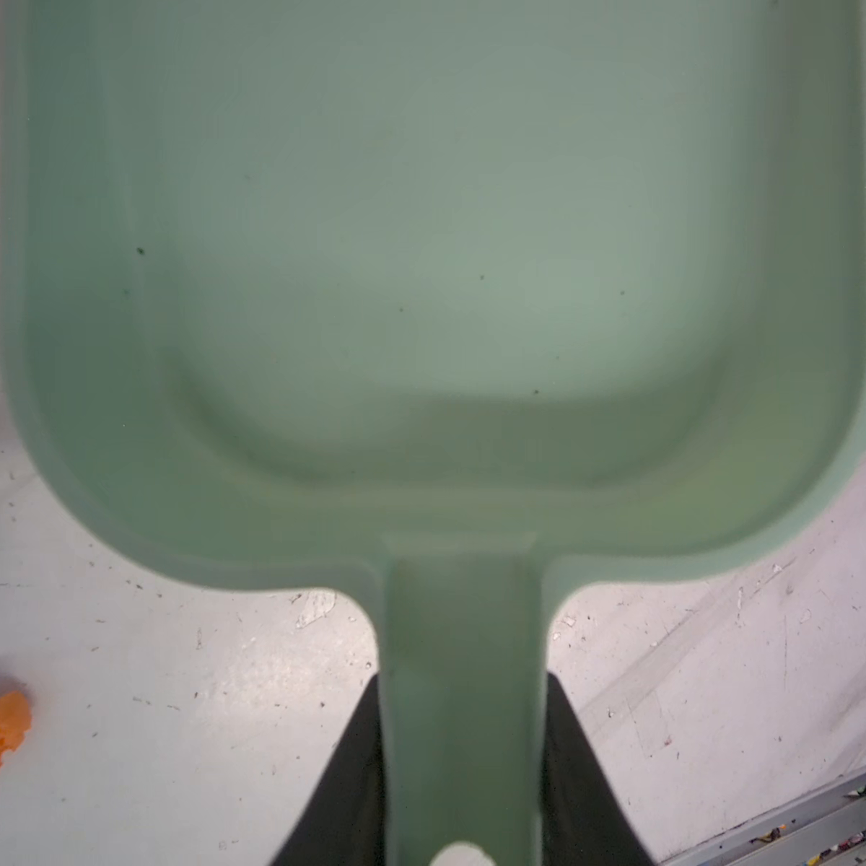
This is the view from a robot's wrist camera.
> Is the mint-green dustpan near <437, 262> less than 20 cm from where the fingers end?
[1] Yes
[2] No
1
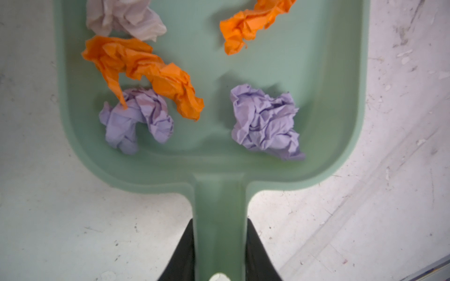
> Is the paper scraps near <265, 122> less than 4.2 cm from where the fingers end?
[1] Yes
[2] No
2
